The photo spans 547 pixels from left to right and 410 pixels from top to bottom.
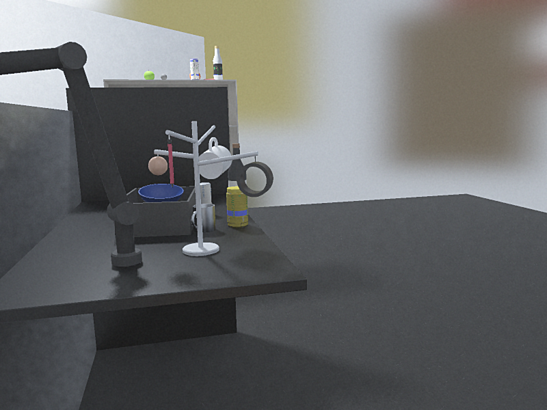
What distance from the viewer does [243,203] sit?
1677mm

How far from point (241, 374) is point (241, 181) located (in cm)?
129.2

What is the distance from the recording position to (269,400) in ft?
6.572

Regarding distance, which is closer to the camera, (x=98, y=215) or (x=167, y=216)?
(x=167, y=216)

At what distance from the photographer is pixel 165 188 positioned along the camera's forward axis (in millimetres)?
1864

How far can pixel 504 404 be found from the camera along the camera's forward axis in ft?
6.363

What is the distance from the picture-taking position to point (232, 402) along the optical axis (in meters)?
1.989

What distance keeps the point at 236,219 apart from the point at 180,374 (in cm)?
100.3

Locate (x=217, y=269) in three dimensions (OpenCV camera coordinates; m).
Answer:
(-0.150, 0.174, 1.217)

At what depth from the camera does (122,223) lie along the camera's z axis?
122.9 centimetres

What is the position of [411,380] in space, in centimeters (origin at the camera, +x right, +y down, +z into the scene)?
(65.1, 82.8, 212.5)

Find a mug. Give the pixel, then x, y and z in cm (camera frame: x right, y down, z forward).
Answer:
(212, 154), at (-19.2, -16.2, 143.5)

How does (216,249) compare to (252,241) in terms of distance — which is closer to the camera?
(216,249)

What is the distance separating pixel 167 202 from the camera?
1.571 meters

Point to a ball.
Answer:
(158, 165)

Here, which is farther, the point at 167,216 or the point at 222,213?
the point at 222,213

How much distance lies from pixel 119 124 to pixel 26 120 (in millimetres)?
823

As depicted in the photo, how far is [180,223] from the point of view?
1588 mm

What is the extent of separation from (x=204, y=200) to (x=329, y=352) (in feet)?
3.646
